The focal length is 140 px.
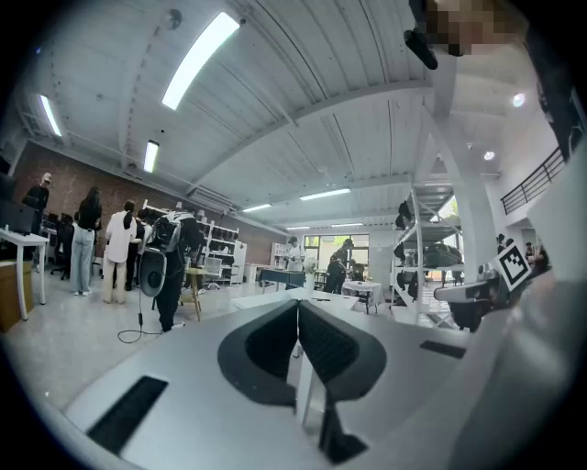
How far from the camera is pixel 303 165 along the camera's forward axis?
261.7cm

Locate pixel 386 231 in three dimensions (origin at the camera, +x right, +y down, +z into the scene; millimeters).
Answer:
(3654, -66, 5072)

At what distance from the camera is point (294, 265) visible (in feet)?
11.046

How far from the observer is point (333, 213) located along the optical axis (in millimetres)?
4951

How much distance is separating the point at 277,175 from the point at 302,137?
1241 millimetres

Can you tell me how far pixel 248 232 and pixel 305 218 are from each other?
7.642 feet

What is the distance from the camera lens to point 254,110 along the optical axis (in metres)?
1.454

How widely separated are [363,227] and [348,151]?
3.648 metres

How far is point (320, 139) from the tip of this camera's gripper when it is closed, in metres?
2.410

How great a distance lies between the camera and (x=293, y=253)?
3423mm

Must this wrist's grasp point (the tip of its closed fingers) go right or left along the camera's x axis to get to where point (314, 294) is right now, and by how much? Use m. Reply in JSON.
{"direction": "right", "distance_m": 0.145}

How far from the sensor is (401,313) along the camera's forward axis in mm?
2013

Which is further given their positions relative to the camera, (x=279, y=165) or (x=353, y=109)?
(x=279, y=165)

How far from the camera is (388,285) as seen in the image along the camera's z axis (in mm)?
4743

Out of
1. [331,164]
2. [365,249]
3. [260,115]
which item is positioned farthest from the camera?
[365,249]

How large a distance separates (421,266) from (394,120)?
1.875 metres

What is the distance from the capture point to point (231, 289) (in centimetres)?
366.2

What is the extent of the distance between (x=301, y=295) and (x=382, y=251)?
5.334 m

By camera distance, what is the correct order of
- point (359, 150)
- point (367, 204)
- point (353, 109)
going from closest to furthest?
point (353, 109) < point (359, 150) < point (367, 204)

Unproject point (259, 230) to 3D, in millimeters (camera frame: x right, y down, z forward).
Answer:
(-1564, -106, 5648)

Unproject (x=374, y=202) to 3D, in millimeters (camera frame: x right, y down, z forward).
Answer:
(2363, -942, 3837)

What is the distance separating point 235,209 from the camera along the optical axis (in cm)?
458.6

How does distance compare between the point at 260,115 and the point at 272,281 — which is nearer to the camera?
the point at 260,115

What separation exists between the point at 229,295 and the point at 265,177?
3.038m

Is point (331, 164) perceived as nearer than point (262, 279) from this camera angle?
Yes

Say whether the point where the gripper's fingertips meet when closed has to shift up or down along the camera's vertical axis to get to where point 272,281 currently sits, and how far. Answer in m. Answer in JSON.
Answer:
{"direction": "down", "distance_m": 0.984}

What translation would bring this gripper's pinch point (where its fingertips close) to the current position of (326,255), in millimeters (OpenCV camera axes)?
(1107, 794, 5054)
